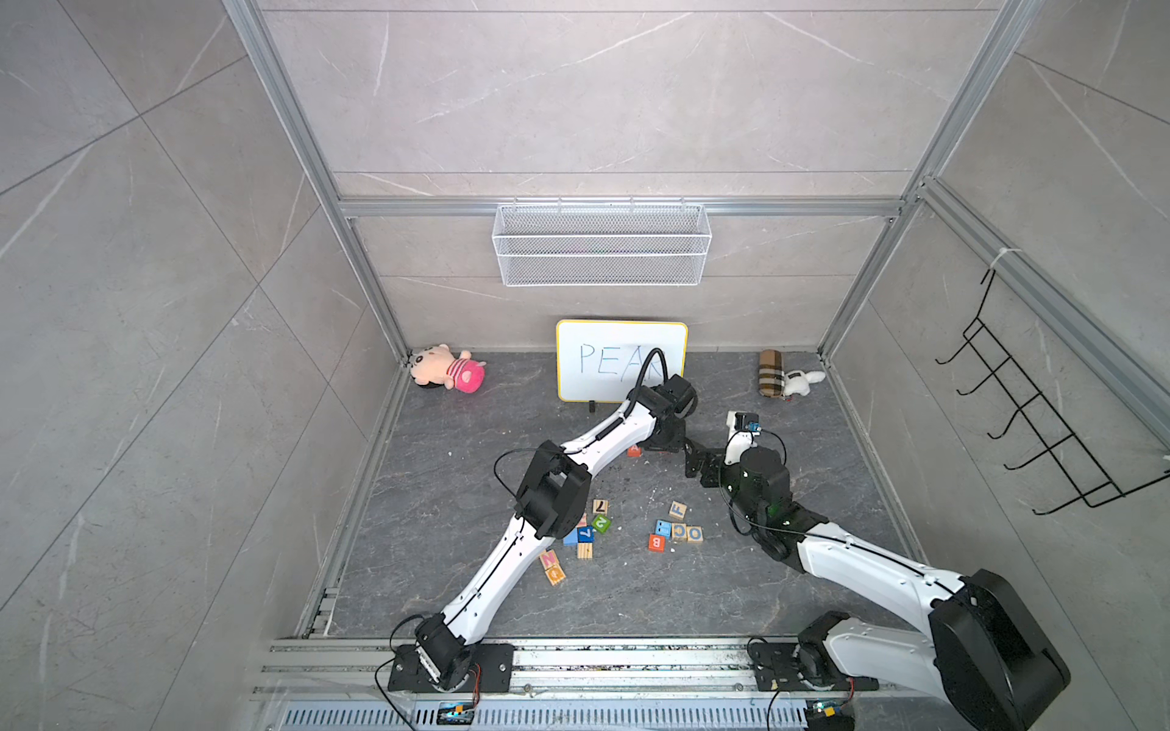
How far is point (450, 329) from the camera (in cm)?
121.5
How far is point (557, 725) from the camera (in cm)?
70.6
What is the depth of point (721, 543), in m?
0.893
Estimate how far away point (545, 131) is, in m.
0.833
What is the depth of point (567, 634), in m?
0.791
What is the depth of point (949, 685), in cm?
44.5
